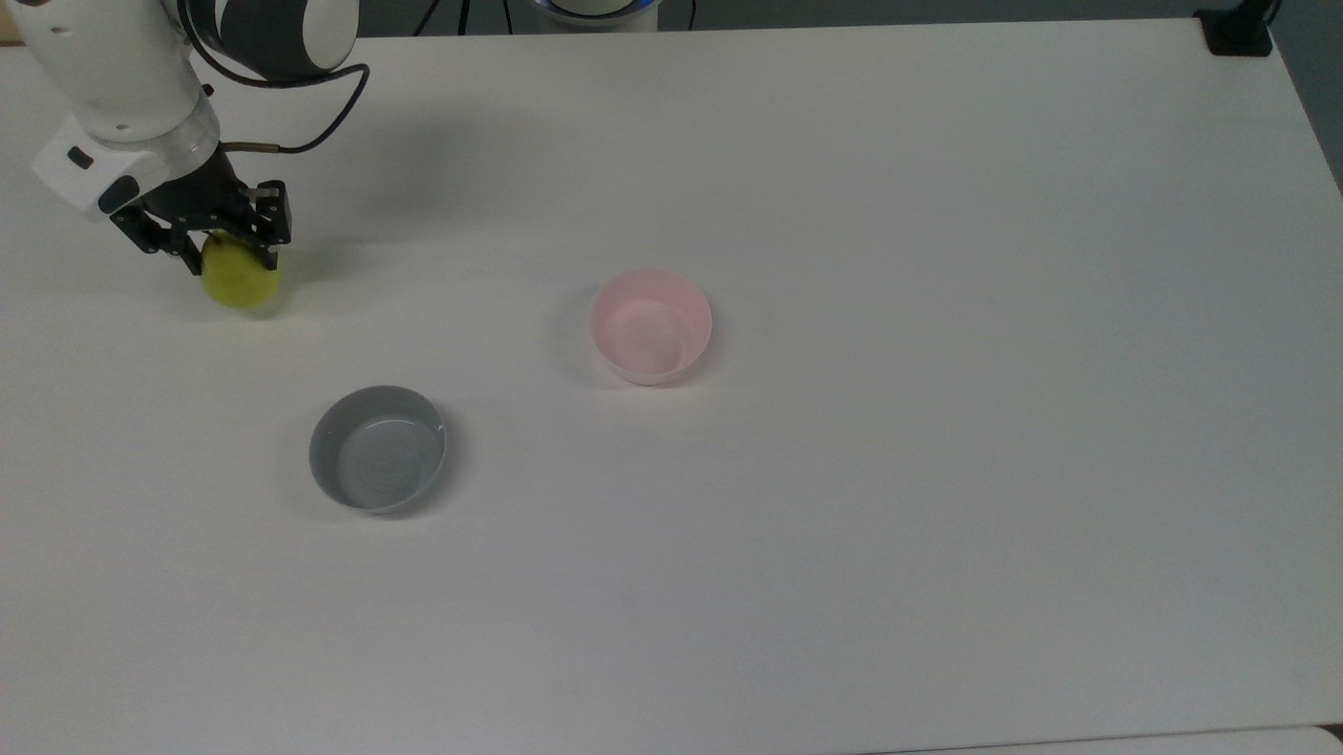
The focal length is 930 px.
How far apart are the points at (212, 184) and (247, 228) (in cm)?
8.0
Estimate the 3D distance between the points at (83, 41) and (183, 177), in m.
0.152
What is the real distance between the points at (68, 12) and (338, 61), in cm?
16.4
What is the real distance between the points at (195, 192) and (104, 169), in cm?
7.5
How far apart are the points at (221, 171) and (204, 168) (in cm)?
2.1
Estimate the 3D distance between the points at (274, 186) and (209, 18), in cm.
19.1
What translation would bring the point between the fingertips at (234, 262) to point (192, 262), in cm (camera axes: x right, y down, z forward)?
-2.7, 0.3, -2.6
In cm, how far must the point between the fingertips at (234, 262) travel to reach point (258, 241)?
6.3
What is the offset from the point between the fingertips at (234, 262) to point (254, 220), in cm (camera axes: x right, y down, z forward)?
3.7, -3.3, -4.0
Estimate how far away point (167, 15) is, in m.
0.651
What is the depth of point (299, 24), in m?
0.628
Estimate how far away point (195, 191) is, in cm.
73.7
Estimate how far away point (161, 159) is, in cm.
68.7
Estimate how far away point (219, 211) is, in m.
0.794
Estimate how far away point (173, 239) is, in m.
0.814
